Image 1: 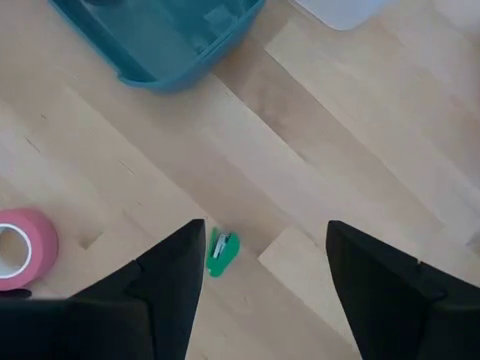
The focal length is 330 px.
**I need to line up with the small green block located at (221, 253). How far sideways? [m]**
0.025 m to the left.

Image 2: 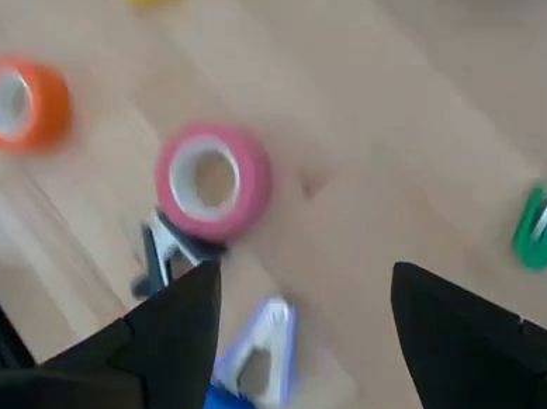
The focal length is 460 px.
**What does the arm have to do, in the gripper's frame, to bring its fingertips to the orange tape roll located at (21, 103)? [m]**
0.184 m to the left, 0.010 m up, 0.228 m forward.

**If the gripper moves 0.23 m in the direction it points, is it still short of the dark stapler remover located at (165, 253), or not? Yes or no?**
No.

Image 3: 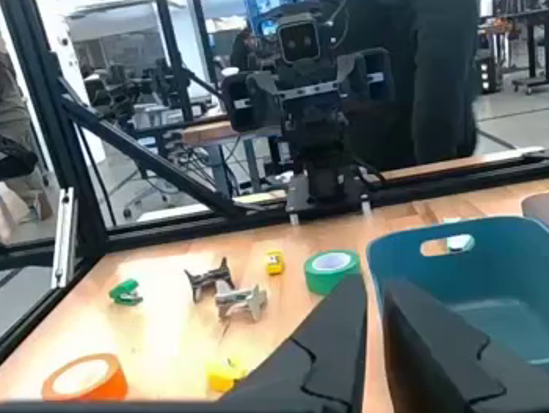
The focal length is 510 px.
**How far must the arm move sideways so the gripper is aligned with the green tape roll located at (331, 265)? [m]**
0.008 m to the left.

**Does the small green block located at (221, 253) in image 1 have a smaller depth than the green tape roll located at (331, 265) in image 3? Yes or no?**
Yes.

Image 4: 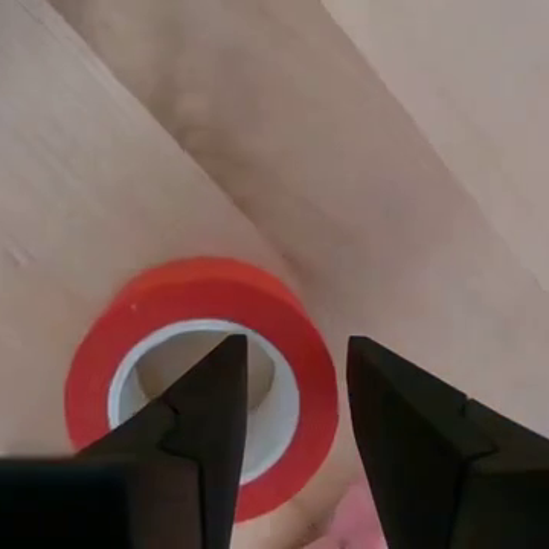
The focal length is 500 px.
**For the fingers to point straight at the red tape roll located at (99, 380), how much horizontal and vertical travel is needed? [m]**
0.045 m to the left, 0.005 m down.

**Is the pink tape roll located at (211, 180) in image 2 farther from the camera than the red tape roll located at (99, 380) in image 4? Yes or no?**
Yes.

